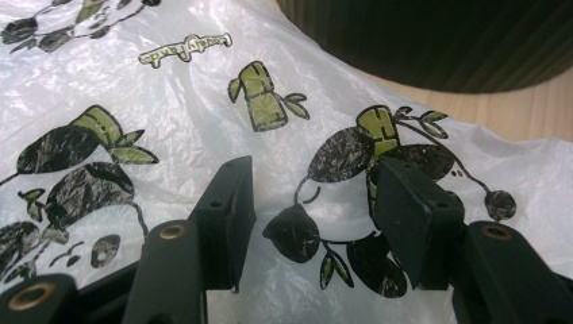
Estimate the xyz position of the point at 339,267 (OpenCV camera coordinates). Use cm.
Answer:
(1.7, 3.4, 9.4)

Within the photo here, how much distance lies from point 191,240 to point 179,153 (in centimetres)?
6.1

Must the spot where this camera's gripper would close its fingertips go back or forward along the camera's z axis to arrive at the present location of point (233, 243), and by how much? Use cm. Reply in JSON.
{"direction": "back", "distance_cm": 3.7}

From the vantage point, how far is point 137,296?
0.051m

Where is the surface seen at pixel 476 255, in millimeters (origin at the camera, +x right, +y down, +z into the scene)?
(40, 20, 61)

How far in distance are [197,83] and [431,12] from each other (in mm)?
106

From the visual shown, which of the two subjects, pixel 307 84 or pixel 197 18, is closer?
pixel 307 84

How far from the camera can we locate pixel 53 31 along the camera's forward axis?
0.159 metres

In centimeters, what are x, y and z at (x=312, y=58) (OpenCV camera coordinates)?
(1.3, -5.2, 14.7)

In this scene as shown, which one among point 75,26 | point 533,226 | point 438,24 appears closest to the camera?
point 533,226

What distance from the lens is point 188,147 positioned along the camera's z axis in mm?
120

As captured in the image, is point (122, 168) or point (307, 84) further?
point (307, 84)

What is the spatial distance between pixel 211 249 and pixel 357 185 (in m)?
0.060

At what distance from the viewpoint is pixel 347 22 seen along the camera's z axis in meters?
0.141

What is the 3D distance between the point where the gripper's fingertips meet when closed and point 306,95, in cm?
4.4

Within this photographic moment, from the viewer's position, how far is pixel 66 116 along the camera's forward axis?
0.413ft

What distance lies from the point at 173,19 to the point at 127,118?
7.3cm

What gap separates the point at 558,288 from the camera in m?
0.051

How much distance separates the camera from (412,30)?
0.130 meters

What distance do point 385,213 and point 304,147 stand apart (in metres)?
0.042

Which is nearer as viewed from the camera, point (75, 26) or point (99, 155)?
point (99, 155)

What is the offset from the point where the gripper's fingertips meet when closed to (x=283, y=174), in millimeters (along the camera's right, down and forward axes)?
(-11, -3, 1)

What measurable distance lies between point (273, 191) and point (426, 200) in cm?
5.5

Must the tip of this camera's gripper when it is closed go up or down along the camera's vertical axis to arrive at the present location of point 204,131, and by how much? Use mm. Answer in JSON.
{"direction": "up", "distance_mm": 20}

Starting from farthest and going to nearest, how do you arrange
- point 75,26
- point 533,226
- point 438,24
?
point 75,26
point 438,24
point 533,226

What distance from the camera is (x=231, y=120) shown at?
127 mm

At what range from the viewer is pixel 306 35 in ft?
0.531
